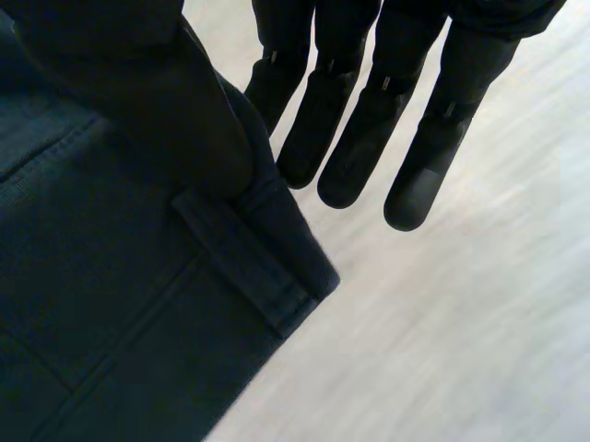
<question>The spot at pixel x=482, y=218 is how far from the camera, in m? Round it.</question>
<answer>about 0.54 m</answer>
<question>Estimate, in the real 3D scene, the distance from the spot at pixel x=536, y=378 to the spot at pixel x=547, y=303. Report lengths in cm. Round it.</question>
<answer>about 10 cm</answer>
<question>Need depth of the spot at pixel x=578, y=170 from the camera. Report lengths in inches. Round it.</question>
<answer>about 22 in</answer>
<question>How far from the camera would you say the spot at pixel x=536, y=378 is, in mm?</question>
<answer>about 485 mm</answer>
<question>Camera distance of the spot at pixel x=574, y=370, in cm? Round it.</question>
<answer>about 48 cm</answer>
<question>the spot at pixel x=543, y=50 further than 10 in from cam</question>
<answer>yes</answer>
